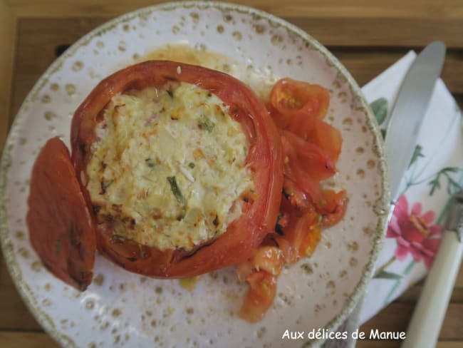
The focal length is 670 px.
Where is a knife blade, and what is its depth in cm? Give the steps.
Pixel: (411, 111)
Edge pixels: (392, 207), (434, 41)
Span in the image = √((434 − 392)² + (207 − 41)²) = 171 px
Real span ≈ 9.6 cm
Distance = focal length × real span ÷ span in the image = 670 × 9.6 ÷ 171 = 37.6 cm
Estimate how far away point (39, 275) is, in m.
0.344
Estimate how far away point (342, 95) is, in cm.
36.0
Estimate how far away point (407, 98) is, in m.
0.379
